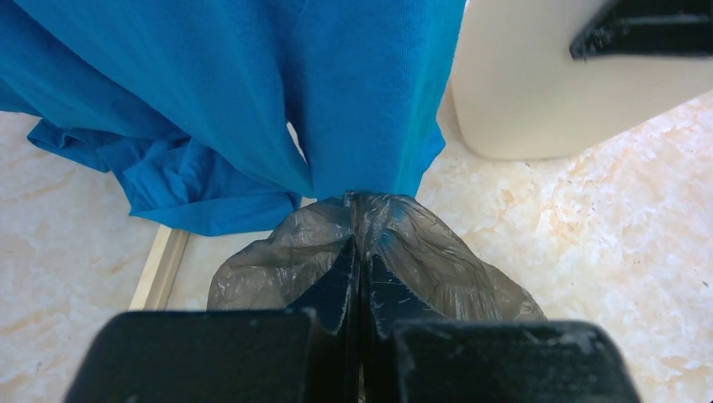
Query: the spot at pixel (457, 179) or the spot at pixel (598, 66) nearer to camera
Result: The spot at pixel (598, 66).
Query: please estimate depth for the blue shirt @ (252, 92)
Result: 159 mm.
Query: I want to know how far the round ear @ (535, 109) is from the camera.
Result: This image doesn't seem to have a round ear in it.
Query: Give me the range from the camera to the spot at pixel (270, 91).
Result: 158 mm.
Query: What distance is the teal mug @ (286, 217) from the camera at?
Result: This image doesn't seem to have a teal mug in it.
